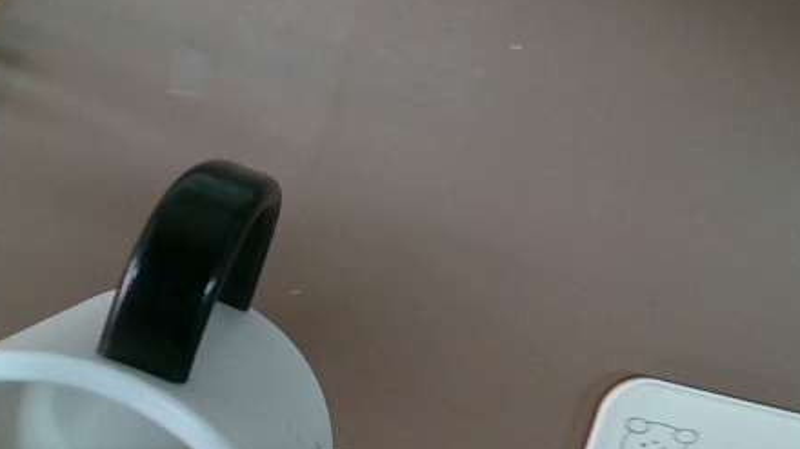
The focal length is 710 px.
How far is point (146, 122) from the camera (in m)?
0.456
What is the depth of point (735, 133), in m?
0.498
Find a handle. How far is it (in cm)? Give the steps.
Pixel: (199, 255)
Edge pixels: (154, 374), (234, 165)
Span in the image = sqrt((234 - 154)^2 + (374 - 165)^2) = 224 px
Real span ≈ 4.0 cm
Distance = focal length * real span / span in the image = 710 * 4.0 / 224 = 12.7 cm
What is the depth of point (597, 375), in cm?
51.7
